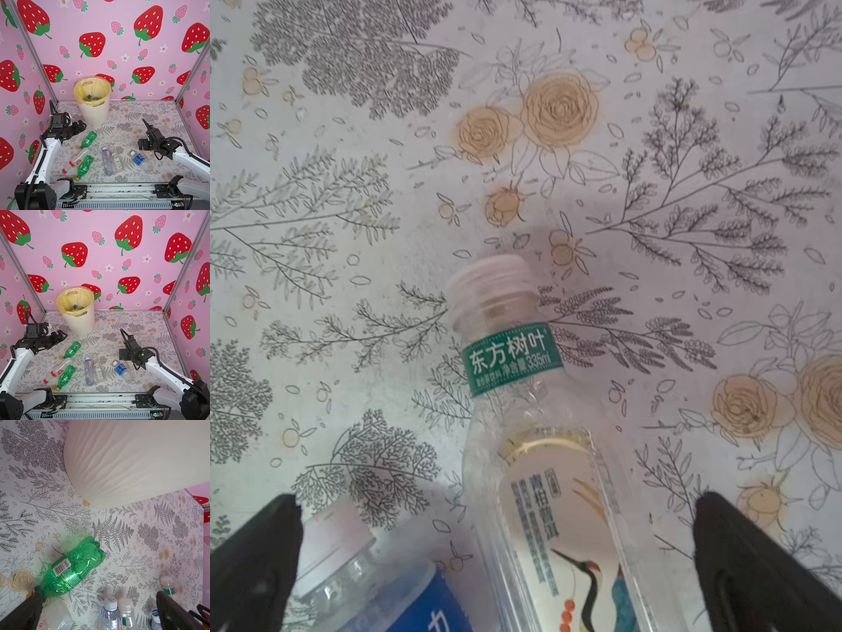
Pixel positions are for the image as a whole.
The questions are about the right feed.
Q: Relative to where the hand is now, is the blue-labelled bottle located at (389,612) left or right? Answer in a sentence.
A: The lateral correction needed for the blue-labelled bottle located at (389,612) is to the left.
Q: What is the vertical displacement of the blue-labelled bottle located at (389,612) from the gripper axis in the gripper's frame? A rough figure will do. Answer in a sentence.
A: Looking through the wrist camera, the vertical separation between the gripper's forward line and the blue-labelled bottle located at (389,612) is 0.08 m down.
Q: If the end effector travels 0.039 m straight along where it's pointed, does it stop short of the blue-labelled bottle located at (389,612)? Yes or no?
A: no
